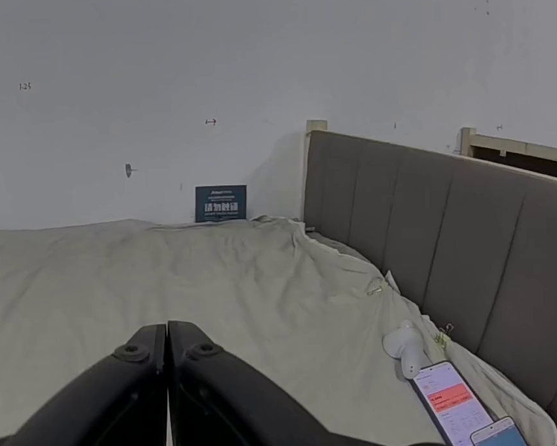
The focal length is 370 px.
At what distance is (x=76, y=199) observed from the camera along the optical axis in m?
1.046

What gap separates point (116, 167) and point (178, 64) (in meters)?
0.387

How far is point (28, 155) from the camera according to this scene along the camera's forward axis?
0.946 m

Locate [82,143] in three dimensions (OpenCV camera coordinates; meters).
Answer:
(-0.602, -0.239, 1.003)

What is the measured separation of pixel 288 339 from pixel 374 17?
46.67 inches

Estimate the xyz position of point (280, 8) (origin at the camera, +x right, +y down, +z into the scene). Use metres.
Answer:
(0.042, -0.709, 1.100)

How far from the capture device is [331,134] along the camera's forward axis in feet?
3.426

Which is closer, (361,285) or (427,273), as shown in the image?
(427,273)

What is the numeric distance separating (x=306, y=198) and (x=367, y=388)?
0.743 meters

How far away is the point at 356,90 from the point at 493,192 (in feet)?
2.900

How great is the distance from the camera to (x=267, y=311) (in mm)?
680

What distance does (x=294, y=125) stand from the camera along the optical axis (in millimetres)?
1238

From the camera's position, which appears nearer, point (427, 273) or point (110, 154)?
point (427, 273)

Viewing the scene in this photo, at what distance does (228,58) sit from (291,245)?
0.621 m

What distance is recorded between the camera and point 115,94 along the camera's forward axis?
0.997 meters

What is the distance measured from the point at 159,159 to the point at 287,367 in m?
0.810

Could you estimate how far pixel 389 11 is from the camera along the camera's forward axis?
4.096ft

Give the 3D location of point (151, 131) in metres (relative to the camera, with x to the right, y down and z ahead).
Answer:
(-0.392, -0.285, 1.073)

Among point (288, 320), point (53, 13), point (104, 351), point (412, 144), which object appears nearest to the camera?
point (104, 351)

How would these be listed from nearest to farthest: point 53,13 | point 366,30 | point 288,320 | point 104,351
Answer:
point 104,351, point 288,320, point 53,13, point 366,30

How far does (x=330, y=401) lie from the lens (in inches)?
18.90

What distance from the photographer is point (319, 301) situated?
0.718m
